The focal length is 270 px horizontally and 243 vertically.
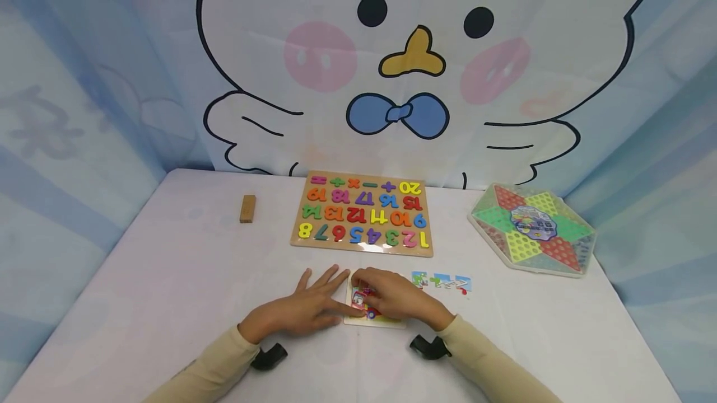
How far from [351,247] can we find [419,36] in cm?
43.4

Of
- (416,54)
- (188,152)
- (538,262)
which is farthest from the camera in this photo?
(188,152)

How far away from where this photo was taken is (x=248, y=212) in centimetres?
59.6

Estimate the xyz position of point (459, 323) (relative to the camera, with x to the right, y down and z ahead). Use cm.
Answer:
(15.0, 19.2, 39.3)

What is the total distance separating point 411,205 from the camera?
0.645 m

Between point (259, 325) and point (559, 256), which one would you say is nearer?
point (259, 325)

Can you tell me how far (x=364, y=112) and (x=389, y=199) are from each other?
0.231 metres

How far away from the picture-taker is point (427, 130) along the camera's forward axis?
554mm

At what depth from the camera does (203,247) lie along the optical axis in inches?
21.32

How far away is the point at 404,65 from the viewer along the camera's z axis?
469mm

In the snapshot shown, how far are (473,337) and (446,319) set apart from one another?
0.042 m

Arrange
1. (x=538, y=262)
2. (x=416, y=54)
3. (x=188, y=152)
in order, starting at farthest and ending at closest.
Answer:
1. (x=188, y=152)
2. (x=538, y=262)
3. (x=416, y=54)

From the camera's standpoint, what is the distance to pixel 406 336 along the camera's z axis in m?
0.462

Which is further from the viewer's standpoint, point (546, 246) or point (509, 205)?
point (509, 205)

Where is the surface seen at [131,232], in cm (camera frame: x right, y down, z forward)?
(-45.2, 6.5, 54.7)

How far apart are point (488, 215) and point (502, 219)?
3.1cm

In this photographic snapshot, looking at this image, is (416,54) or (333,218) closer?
(416,54)

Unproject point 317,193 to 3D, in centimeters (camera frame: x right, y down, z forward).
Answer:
(-9.2, -2.8, 64.9)

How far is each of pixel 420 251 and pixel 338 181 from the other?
27.0cm

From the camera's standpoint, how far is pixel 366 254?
0.559m

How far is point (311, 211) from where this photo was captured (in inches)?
24.07

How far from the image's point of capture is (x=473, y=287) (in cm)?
53.0

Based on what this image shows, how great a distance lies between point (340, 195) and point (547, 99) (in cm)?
46.2
